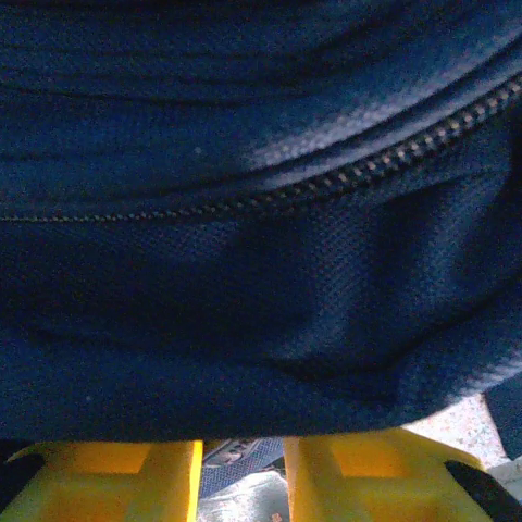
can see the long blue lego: No.
backpack in view: Yes.
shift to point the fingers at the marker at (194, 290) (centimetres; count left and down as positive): Not in view.
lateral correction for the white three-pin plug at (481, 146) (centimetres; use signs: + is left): Not visible.
